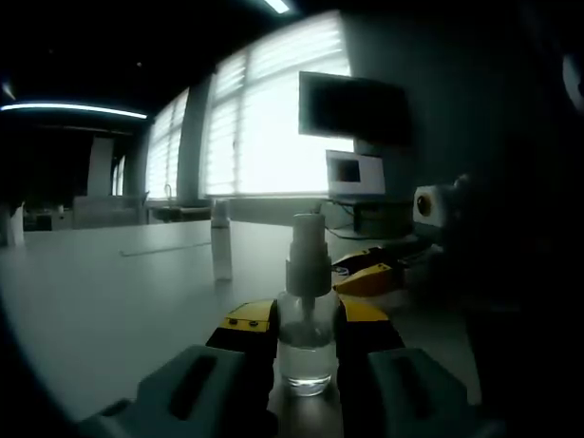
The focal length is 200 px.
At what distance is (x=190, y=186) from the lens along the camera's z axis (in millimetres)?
1862

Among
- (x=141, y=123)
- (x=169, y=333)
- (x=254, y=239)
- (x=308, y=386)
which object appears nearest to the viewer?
(x=308, y=386)

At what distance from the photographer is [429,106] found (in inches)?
29.46

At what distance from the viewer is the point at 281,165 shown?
134.5 centimetres

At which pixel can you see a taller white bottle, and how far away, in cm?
(220,243), 27.9 cm

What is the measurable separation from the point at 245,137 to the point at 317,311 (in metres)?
1.614

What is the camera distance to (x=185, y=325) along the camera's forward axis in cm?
15.5

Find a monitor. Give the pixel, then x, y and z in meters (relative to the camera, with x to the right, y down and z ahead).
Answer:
(355, 175), at (0.297, -0.205, 0.907)

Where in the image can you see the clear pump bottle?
(306, 348)

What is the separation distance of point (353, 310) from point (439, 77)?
1.253m

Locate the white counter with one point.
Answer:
(103, 298)

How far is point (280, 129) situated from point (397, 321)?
4.520ft

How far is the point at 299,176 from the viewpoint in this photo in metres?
1.284

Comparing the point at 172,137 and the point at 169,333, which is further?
the point at 172,137

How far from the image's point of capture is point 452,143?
2.347ft

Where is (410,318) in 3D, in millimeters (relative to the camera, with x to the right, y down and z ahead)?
(121, 104, 166)

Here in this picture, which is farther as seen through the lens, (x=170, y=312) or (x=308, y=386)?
(x=170, y=312)

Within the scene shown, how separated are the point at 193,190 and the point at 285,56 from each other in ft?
4.884

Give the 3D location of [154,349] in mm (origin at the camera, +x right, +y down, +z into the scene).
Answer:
(-113, 105, 111)

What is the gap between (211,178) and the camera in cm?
175.6

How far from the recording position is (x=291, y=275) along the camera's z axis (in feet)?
0.307
